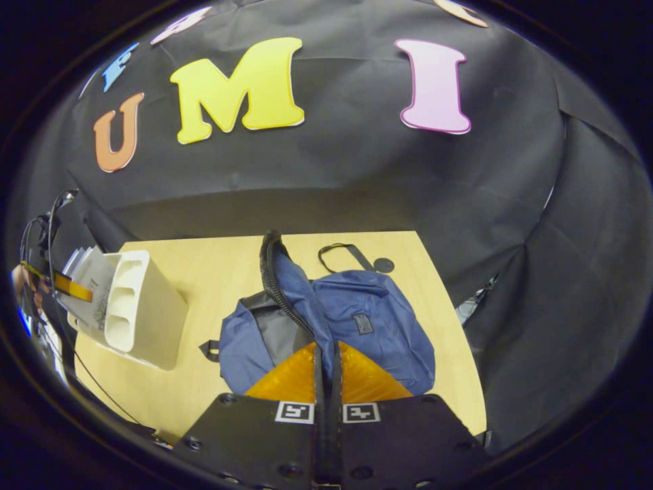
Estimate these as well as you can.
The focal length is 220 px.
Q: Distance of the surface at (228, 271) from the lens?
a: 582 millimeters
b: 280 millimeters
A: a
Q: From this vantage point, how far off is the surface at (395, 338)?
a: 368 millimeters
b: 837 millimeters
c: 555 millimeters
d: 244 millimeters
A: a
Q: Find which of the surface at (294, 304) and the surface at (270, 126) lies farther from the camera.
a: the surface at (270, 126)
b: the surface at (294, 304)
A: a
